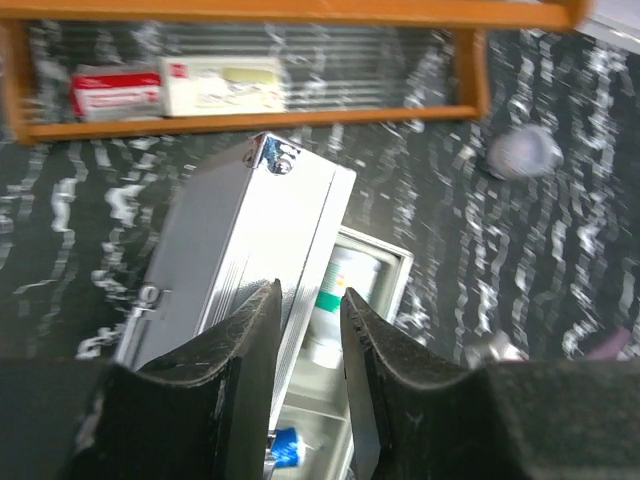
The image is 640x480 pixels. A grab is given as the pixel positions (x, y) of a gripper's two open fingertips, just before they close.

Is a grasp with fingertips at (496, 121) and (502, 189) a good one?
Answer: Yes

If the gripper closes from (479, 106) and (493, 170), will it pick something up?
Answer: No

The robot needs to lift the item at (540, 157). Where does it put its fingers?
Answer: [[508, 124], [522, 185]]

